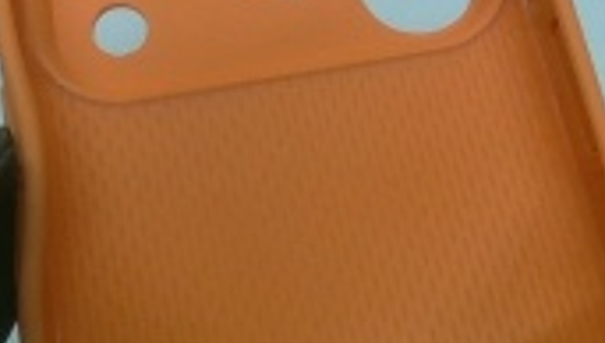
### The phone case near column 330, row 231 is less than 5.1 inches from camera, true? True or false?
true

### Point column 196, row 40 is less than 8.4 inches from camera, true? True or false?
true

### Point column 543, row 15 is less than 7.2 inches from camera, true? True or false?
true

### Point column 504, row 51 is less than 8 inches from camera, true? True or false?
true

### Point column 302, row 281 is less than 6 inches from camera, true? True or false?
true

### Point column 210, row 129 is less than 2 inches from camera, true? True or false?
false

